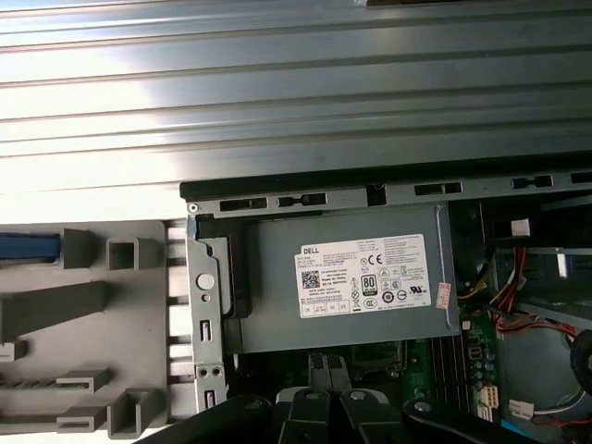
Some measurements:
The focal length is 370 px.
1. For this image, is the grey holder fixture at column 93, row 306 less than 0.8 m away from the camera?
Yes.
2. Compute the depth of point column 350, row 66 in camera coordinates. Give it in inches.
15.1 in.
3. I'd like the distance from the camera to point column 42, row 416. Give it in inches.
14.1 in.
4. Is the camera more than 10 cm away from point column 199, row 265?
Yes.
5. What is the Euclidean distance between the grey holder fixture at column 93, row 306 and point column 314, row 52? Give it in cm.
33.9 cm.
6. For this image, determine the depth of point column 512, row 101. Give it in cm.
38.0 cm.
